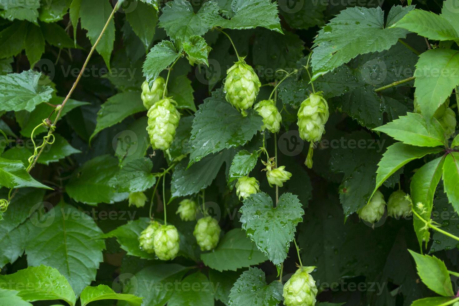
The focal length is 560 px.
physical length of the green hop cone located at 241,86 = 40 mm
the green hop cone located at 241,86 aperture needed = 26 mm
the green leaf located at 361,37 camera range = 378 mm
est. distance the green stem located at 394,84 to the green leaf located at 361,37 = 59 mm
